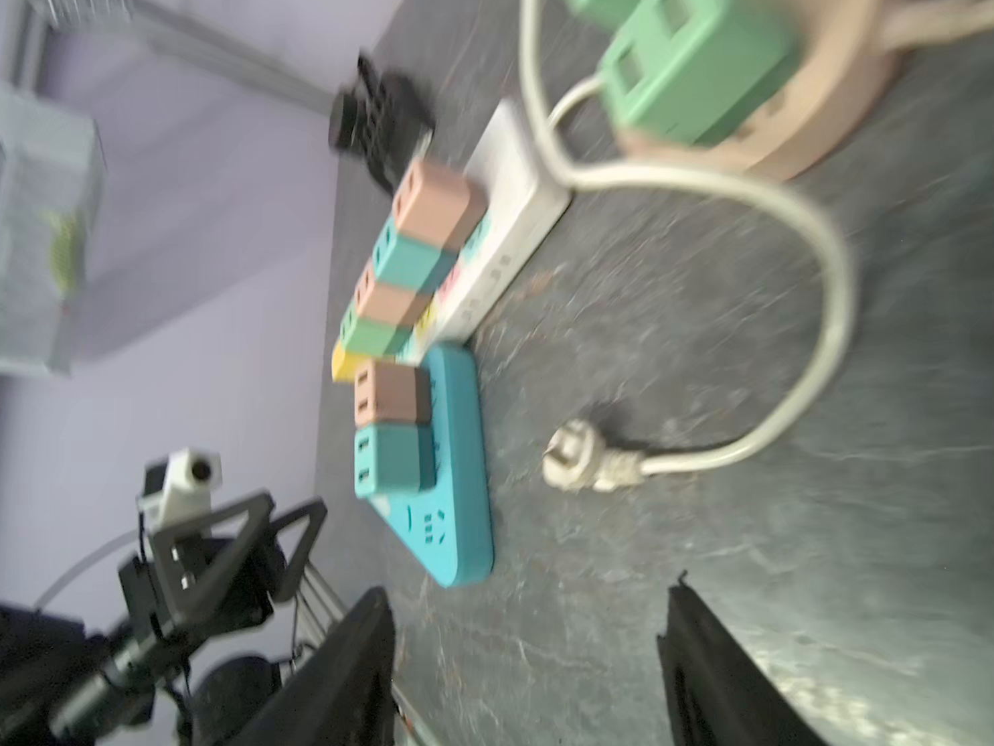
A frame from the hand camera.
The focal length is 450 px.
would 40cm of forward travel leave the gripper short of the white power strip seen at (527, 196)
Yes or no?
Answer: no
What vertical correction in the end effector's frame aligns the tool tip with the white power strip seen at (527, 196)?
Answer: 5.3cm up
